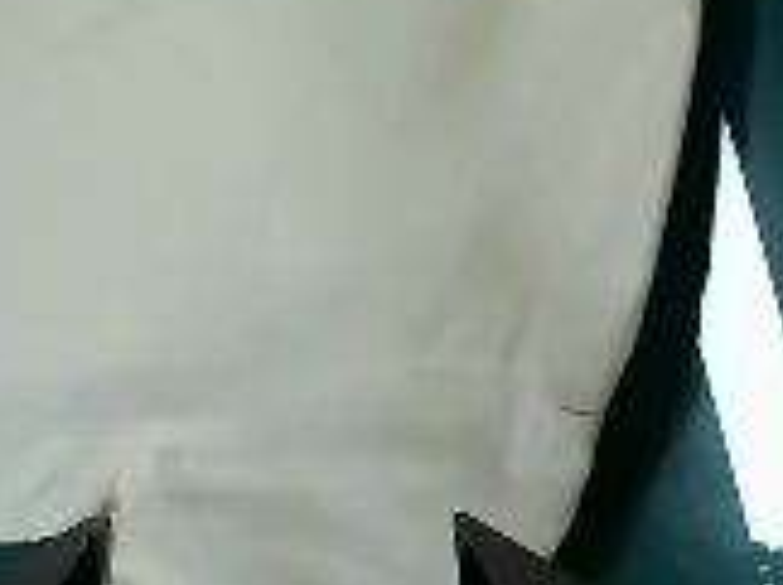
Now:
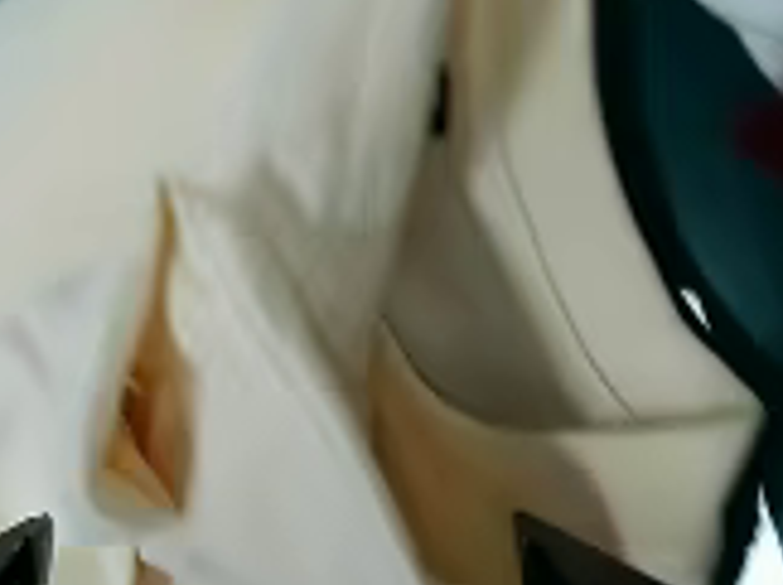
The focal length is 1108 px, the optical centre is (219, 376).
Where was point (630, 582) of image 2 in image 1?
on the gripper
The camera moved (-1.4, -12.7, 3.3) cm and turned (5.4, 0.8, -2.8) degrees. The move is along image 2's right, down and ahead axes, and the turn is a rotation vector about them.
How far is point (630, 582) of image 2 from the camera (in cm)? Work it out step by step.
Match in image 1: it moves with the camera, so can't triangulate
Estimated depth ~ 13.6 cm
